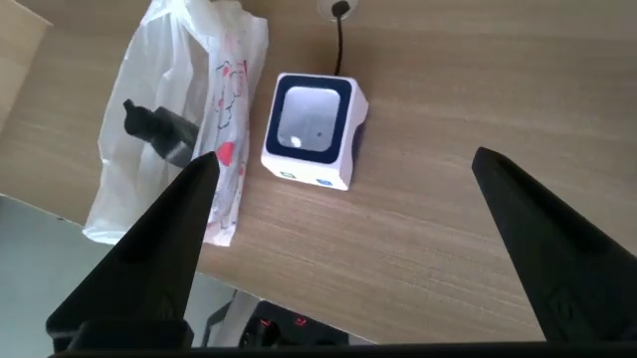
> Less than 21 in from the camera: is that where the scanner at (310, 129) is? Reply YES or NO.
YES
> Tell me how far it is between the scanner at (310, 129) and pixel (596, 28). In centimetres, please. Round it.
~33 cm
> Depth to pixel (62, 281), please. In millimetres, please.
Close to 1362 mm.
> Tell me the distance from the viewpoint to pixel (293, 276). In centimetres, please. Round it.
Somewhere near 37 cm.
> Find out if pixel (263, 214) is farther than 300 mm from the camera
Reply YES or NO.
YES
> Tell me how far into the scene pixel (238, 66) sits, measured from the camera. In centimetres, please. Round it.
Estimated at 40 cm.
